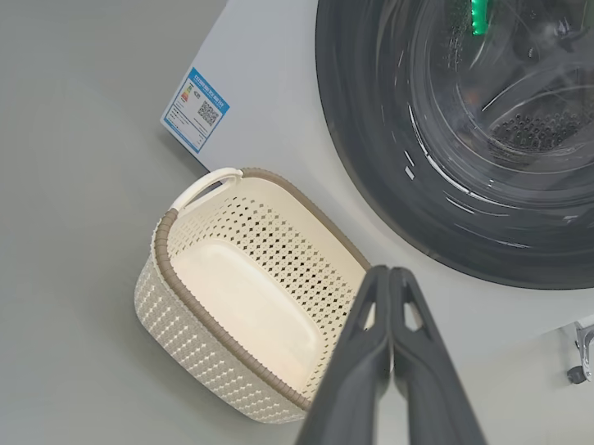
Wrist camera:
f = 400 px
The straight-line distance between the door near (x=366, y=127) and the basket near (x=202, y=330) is 24.6cm.
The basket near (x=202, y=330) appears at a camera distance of 37.5cm.
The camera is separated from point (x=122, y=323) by 47.0cm.
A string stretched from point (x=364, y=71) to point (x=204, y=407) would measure 40.0cm.
